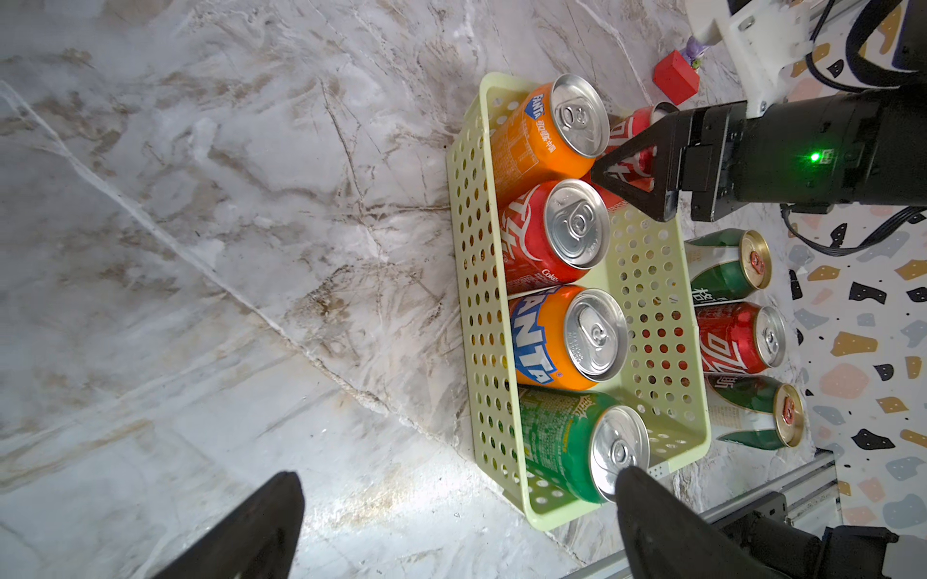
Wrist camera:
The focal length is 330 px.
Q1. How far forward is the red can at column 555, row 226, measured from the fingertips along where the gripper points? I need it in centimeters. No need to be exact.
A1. approximately 13 cm

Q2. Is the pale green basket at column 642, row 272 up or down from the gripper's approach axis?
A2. down

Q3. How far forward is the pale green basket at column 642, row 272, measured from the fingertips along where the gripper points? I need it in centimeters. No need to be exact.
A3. approximately 26 cm

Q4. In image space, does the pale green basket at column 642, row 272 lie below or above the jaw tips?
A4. above

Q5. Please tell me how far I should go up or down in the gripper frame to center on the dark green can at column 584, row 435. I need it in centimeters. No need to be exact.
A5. down 7 cm

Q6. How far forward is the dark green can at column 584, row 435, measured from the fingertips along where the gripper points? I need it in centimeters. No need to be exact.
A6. approximately 8 cm

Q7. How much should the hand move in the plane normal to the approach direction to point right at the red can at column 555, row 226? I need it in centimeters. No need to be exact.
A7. right 6 cm and up 4 cm

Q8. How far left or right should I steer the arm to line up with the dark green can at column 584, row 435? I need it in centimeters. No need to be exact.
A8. right 7 cm

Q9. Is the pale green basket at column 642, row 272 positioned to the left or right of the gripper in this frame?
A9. right

